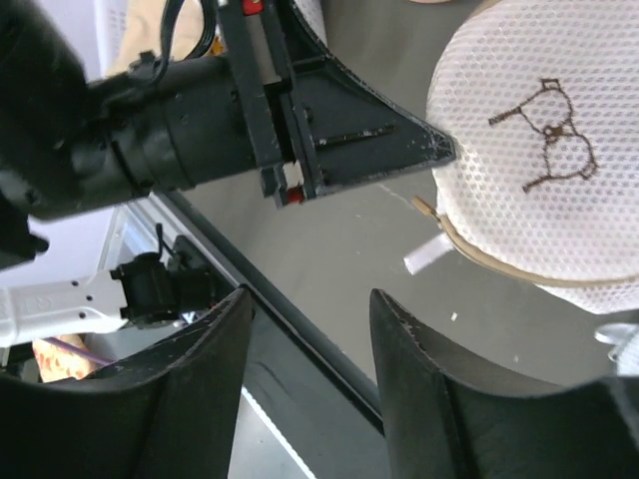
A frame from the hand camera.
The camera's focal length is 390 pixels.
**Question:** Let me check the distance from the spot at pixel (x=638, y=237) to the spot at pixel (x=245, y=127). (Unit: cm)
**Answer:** They're about 19.9 centimetres apart.

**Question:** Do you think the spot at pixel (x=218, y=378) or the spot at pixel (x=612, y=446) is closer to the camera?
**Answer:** The spot at pixel (x=612, y=446) sits closer.

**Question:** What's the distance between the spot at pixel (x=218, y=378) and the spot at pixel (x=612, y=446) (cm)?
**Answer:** roughly 8.0 centimetres

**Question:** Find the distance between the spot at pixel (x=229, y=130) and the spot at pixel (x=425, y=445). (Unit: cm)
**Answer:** Somewhere around 14.6 centimetres.

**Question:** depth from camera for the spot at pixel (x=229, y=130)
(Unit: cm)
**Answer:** The depth is 17.3 centimetres.

